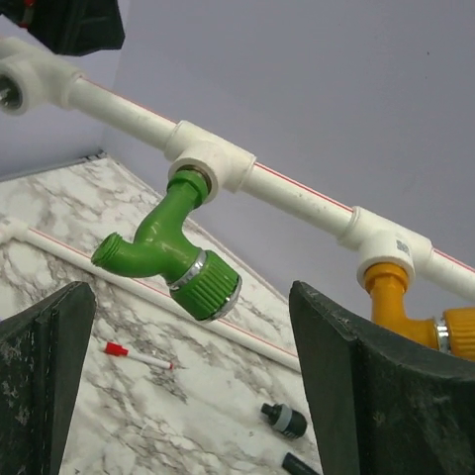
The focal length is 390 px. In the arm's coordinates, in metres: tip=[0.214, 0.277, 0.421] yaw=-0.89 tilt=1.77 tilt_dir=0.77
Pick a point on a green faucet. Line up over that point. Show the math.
Green faucet: pixel (205, 286)
Going straight down, the gripper lands: below the image
Offset right in the image ≈ 0.022 m
Offset up in the image ≈ 0.050 m
Image right, in the arm's axes = (cos(yaw), sin(yaw)) = (cos(-0.89), sin(-0.89)) = (0.629, -0.777)
Image up, in the arm's axes = (-sin(yaw), cos(yaw)) = (0.777, 0.629)
Move = offset right × image right + offset up × image up = 0.022 × (0.629, -0.777) + 0.050 × (0.777, 0.629) = (0.053, 0.014) m
Target = tip + move = (0.214, 0.277) + (0.053, 0.014) = (0.267, 0.291) m
Length of the move = √(0.053² + 0.014²) = 0.055 m
Lined up already (within 0.02 m)? 0.055 ≥ 0.02, so no
